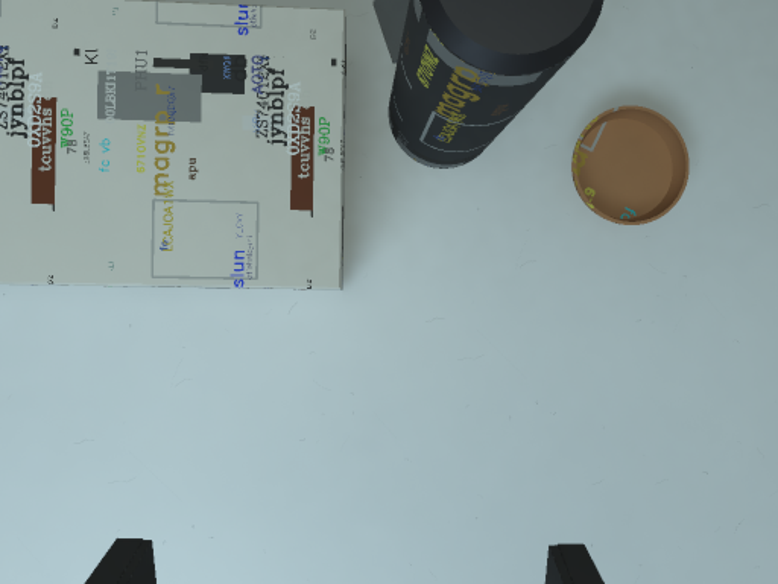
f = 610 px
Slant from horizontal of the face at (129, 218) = 0°
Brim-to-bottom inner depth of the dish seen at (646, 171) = 8 mm
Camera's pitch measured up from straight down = 4°
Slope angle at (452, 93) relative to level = 90°
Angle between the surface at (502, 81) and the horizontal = 89°
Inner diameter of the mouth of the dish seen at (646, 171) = 54 mm
